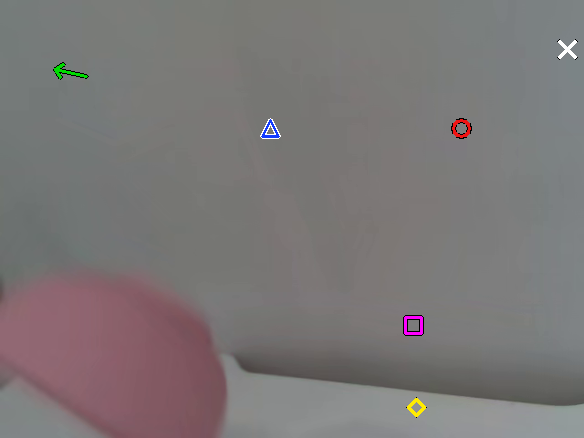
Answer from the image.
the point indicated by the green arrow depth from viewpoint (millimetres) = 499
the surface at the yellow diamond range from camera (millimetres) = 446
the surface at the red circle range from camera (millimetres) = 345
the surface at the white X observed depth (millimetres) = 287
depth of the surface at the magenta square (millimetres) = 459
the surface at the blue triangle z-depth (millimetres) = 422
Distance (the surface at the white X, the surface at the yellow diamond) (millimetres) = 289
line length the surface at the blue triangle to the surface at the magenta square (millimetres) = 200
